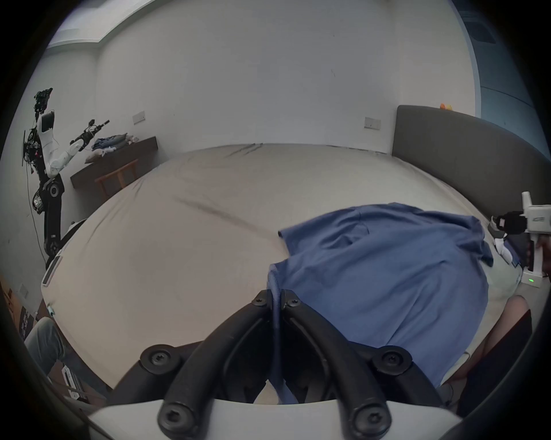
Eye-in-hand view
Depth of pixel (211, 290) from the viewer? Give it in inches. Seen from the camera, pixel (211, 290) lies at a depth of 9.0 in.
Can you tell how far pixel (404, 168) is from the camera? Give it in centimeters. The z-distance from the camera to pixel (404, 168) is 82.7 cm.
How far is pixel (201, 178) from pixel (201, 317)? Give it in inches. Pixel (201, 317) lies at a distance from pixel (201, 178) of about 23.2 in.
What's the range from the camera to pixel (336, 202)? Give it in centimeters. The range from the camera to pixel (336, 202) is 43.8 cm.
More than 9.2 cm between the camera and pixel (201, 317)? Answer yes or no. Yes
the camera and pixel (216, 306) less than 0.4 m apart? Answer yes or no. Yes
